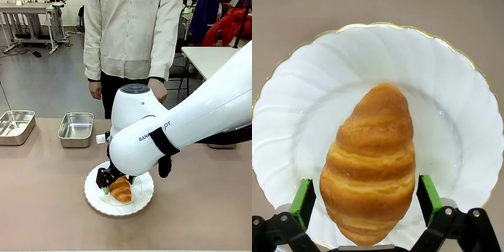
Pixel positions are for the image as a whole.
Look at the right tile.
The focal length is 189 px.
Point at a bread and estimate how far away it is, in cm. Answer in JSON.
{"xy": [371, 158], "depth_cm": 11.1}
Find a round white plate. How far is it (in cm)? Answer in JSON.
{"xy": [293, 105], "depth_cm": 13.4}
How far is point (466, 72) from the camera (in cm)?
10.8
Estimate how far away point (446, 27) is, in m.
0.112
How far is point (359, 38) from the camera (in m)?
0.111
